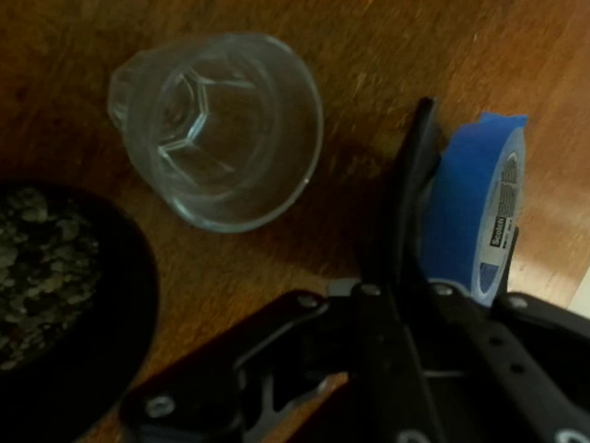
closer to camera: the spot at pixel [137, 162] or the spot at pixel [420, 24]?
the spot at pixel [137, 162]
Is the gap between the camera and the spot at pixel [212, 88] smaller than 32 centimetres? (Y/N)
Y
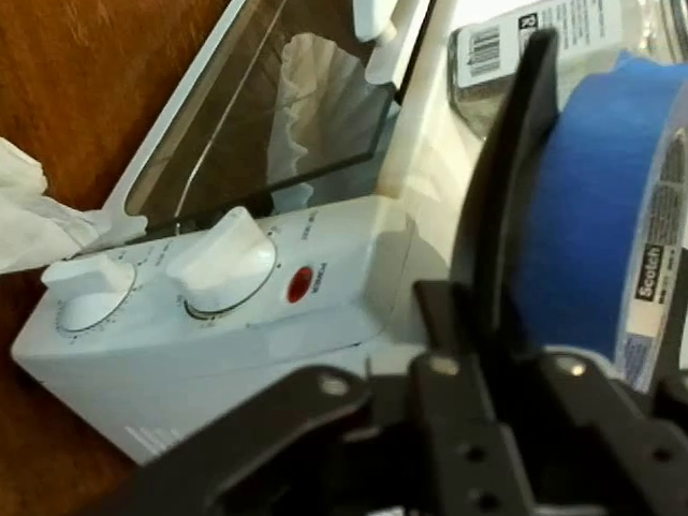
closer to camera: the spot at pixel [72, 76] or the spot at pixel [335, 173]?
the spot at pixel [335, 173]
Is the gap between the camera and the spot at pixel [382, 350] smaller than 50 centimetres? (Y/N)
Y
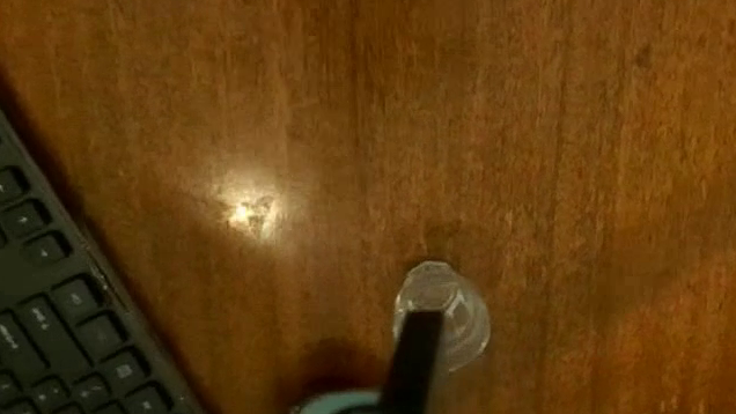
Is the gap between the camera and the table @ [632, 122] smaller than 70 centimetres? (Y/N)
Y
